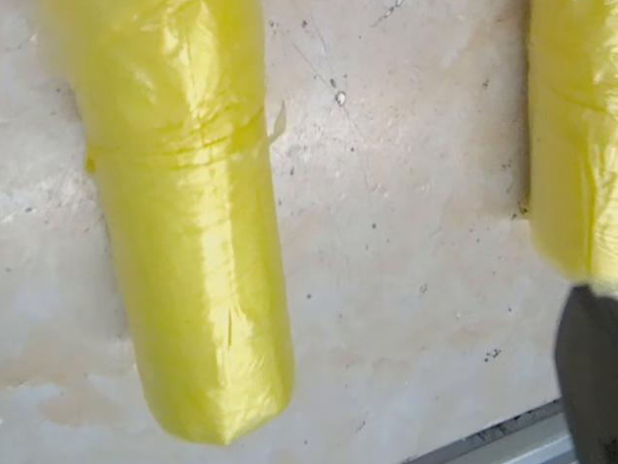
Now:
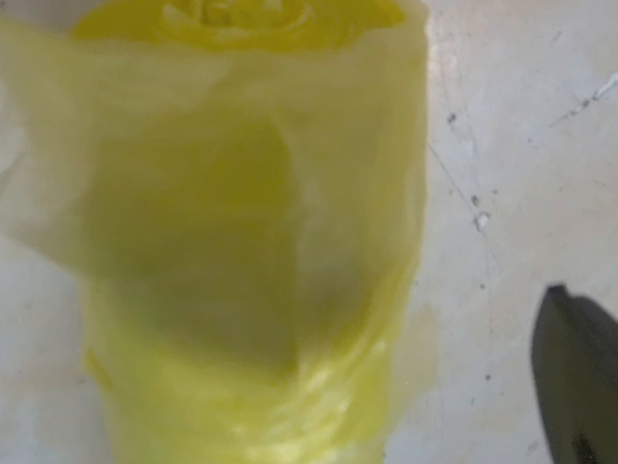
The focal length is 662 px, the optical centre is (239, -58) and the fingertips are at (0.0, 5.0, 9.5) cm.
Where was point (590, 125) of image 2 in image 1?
[399, 24]
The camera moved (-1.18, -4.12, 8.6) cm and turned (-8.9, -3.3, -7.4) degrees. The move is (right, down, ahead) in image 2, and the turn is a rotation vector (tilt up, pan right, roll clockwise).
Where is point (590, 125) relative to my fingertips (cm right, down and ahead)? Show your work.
In image 1: (399, 24)
Lens distortion: small
With the camera's turn undone = (399, 24) rotated by (8.9, 3.3, 7.4) degrees = (433, -56)
Shift in y = -56 - 125 = -181 px
Pixels from centre = -56 - (-58) = 2 px
Depth = (focal length · move down - pixels from centre · move ahead) / shift = (662 · (-4.12) - 2 · 8.6) / (-181) = (-2727.44 - 17.2) / (-181) = -2744.64 / (-181) = 15.2 cm
Right of the camera ≈ 8.0 cm
Down from the camera ≈ 3.9 cm
From the fingertips = (right, down, depth) - fingertips = (8.0, 3.9, 15.2) - (0.0, 5.0, 9.5) = (8.0, -1.1, 5.7) cm
Between the fingers? no
